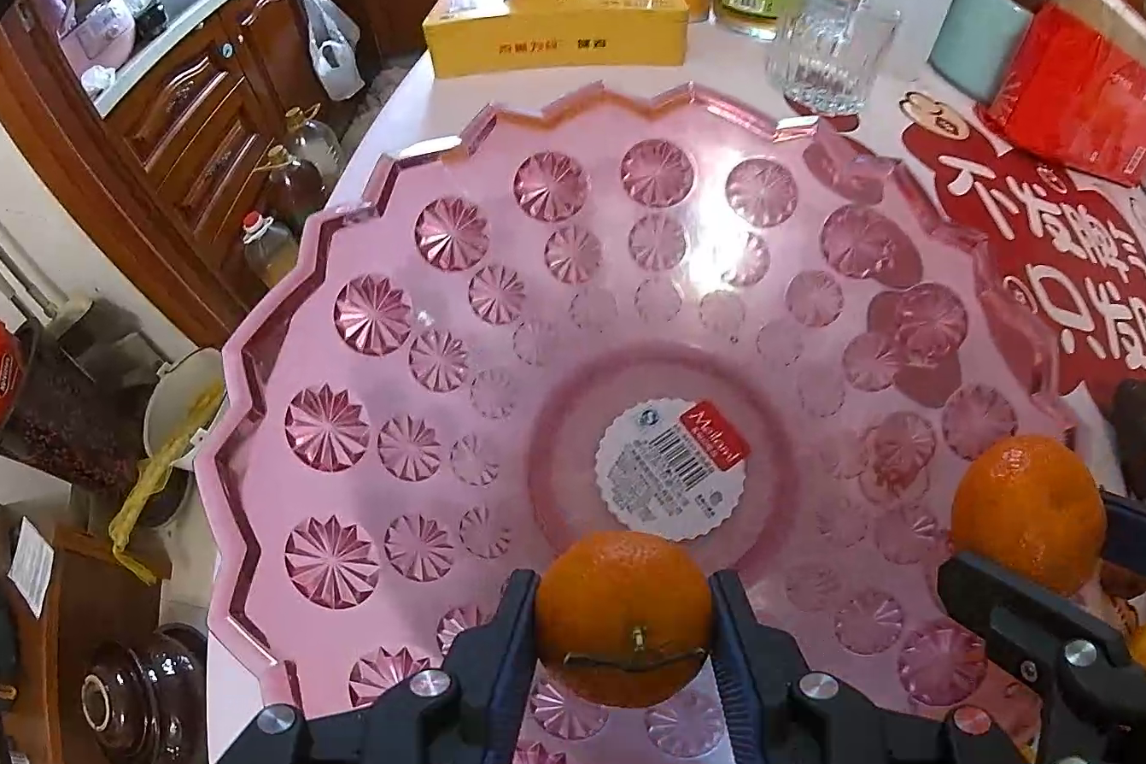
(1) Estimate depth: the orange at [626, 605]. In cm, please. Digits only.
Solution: 9.8
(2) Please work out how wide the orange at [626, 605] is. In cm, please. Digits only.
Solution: 3.6
